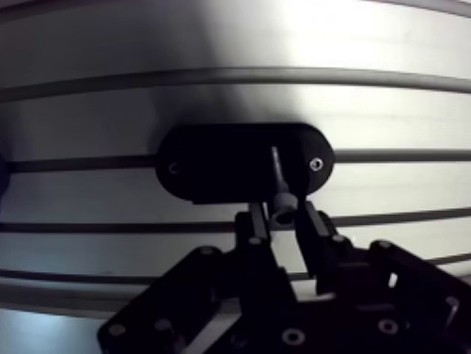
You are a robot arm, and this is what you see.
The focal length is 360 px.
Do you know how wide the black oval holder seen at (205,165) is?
Around 0.045 metres
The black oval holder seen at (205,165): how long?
Around 0.104 metres
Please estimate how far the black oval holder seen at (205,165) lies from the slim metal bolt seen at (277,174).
Around 0.042 metres
